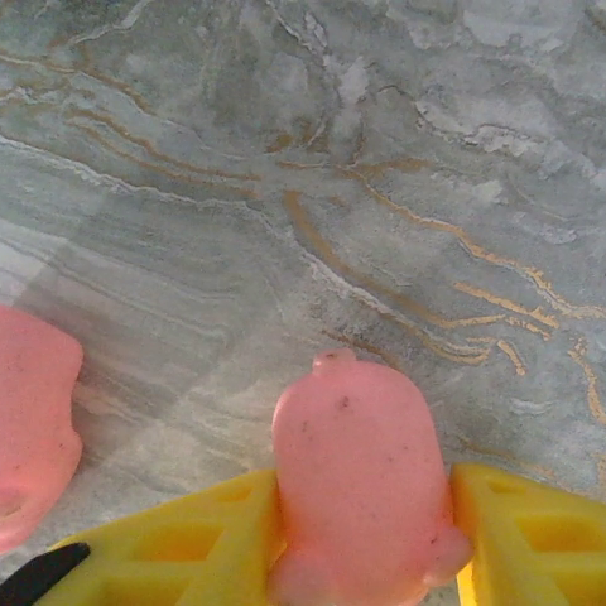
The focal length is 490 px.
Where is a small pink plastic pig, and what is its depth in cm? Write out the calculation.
Location: (371, 535)
Edges: (278, 477), (446, 477)
Size in the image = 446 - 278 = 168 px
Physical size ≈ 2.8 cm
Depth = focal length × physical size / size in the image = 490 × 2.8 / 168 = 8.2 cm
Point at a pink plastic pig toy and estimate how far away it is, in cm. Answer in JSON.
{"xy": [18, 362], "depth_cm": 8.2}
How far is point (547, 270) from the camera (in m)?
0.102
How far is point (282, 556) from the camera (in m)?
0.081
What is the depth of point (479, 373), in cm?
10.2
